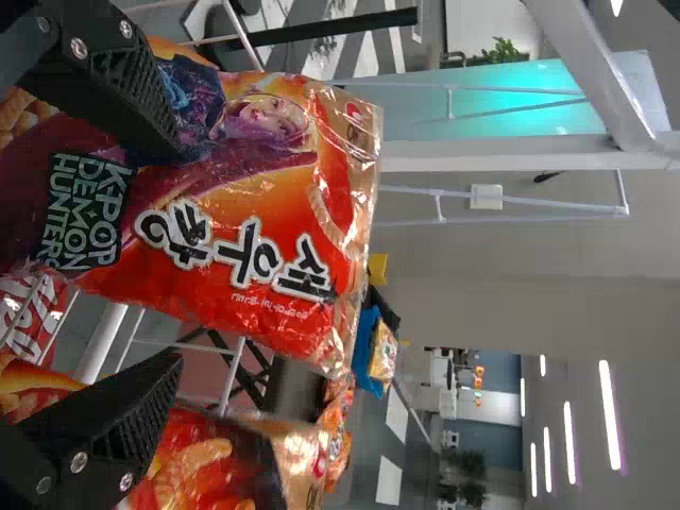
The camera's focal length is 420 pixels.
nearer the camera, the spot at <426, 403> or the spot at <478, 318> = spot at <478, 318>
less depth (the spot at <322, 56> vs the spot at <476, 186>) = spot at <476, 186>
distance from the spot at <522, 308> to the spot at <322, 56> (m) = 2.5
Distance (the spot at <478, 343>, the spot at <493, 189>) (m) = 0.8
the spot at <522, 308> depth from viewpoint (m) = 1.7
the spot at <478, 343>-the spot at <493, 189> closer to camera = spot at <493, 189>
distance from the spot at <478, 318> to the spot at <476, 186> (m) = 0.6
